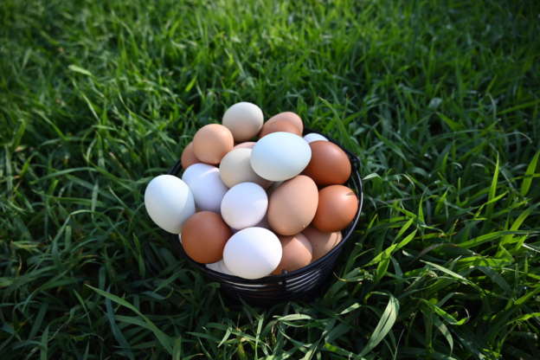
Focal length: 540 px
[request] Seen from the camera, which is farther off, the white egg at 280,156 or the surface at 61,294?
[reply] the surface at 61,294
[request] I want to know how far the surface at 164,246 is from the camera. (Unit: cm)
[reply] 58.8 cm
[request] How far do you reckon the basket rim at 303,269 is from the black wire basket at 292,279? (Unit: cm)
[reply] 3.2 cm
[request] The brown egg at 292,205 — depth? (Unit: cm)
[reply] 48.7 cm
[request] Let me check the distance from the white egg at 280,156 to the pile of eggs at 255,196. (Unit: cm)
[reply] 4.3 cm
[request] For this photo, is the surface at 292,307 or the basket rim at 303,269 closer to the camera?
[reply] the basket rim at 303,269
